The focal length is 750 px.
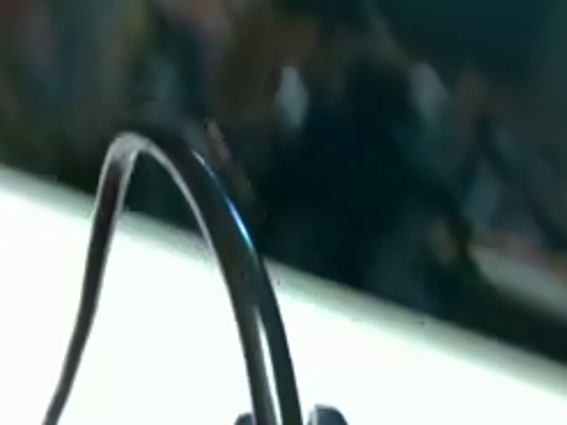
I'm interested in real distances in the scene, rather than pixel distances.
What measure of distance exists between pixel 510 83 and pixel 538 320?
368 millimetres

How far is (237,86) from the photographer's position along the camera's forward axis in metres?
1.13

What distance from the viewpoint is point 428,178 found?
1.14 metres

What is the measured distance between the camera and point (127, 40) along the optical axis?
1122 millimetres

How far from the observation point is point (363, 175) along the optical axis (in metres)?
1.15

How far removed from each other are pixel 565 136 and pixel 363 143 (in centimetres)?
29.9

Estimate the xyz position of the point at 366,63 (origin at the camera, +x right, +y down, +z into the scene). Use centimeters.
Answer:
(12.3, -22.3, 111.7)

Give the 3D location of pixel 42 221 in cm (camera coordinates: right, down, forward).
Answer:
(-17.6, 0.7, 54.2)

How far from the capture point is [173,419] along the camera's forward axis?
0.56 m

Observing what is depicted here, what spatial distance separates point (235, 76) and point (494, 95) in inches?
15.28

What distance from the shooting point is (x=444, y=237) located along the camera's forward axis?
3.783 feet

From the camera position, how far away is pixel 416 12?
3.605ft

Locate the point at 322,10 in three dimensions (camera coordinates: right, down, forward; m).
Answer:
(0.058, -0.299, 1.107)

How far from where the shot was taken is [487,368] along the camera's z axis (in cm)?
56.8

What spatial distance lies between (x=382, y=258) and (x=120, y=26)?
0.53 m

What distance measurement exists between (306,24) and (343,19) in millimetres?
55

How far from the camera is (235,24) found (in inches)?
43.94
